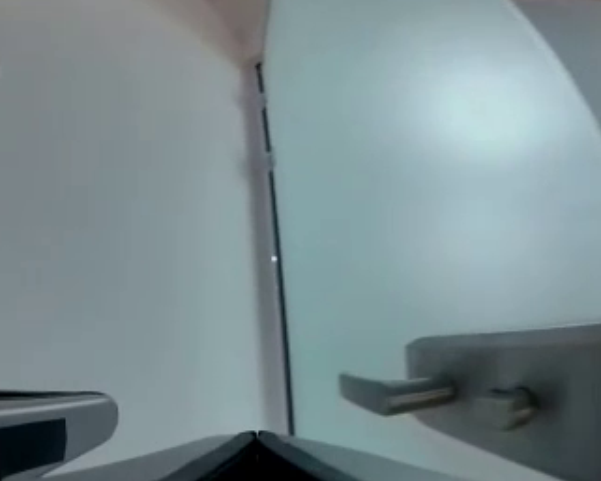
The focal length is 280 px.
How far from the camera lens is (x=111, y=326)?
0.375 metres

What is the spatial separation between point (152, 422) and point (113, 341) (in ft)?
0.547

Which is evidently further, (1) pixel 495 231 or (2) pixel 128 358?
(1) pixel 495 231

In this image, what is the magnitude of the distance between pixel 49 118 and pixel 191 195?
358 millimetres

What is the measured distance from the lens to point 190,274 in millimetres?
593

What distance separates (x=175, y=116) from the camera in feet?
2.164

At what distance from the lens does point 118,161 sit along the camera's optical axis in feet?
1.530

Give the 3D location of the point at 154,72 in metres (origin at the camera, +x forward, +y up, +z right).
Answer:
(0.615, 0.434, -0.345)

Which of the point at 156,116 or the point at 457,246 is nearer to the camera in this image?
the point at 156,116

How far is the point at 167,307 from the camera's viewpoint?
50.4 cm

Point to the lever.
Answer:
(418, 395)

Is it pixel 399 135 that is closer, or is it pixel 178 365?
pixel 178 365

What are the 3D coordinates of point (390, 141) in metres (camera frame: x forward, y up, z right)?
(0.973, 0.346, 0.311)

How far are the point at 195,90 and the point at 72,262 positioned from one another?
653mm

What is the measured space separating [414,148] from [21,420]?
3.502 feet

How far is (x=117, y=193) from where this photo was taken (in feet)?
1.470

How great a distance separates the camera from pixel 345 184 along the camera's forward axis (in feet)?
3.240

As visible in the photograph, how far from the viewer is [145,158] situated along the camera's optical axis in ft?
1.757
